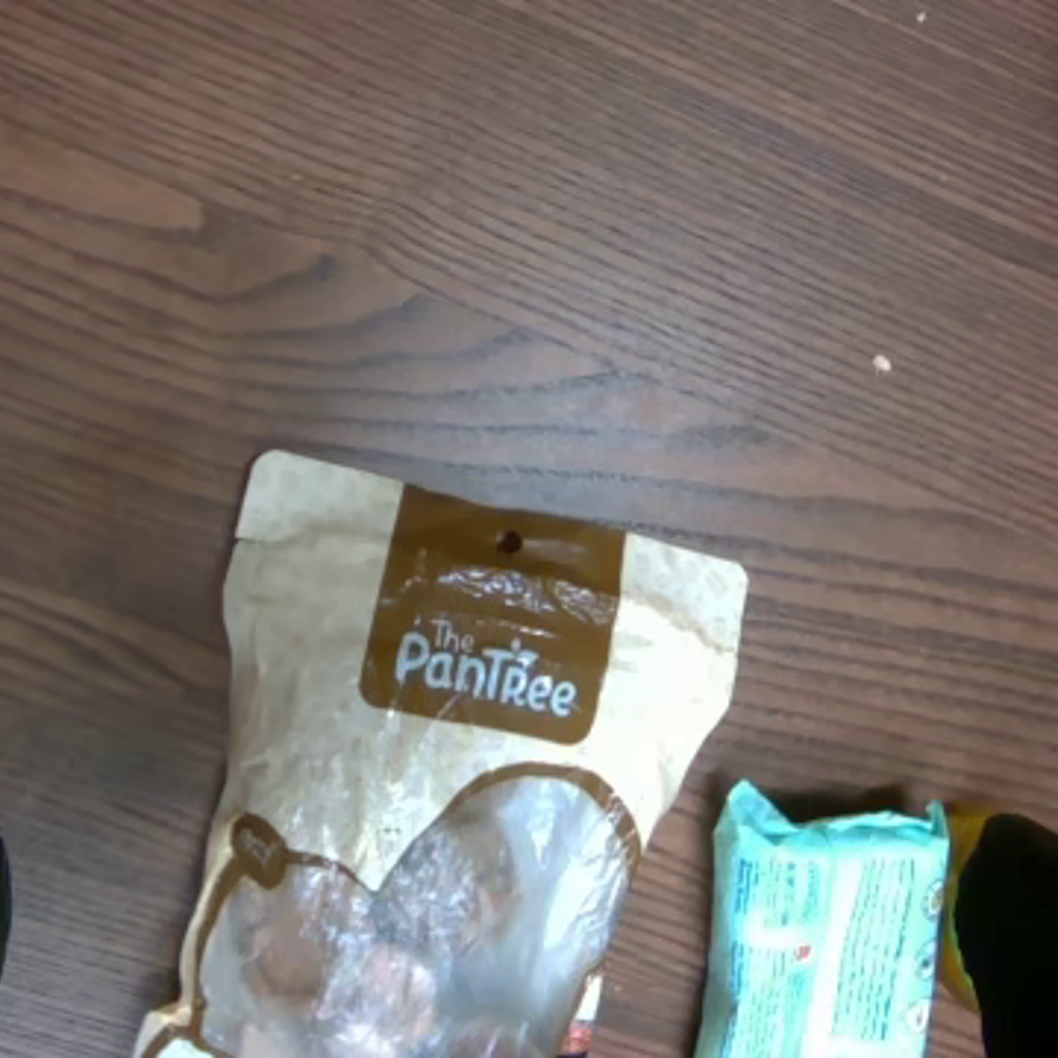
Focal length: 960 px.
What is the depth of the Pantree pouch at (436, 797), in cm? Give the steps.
Real span ~ 12.6 cm
Opposite edges: (231, 758), (644, 837)
Span in the image = sqrt((644 - 231)**2 + (837 - 758)**2) = 420 px
Depth = focal length * real span / span in the image = 960 * 12.6 / 420 = 28.8 cm
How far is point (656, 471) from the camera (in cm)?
30.3
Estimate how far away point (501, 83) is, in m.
0.29
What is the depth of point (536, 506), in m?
0.30
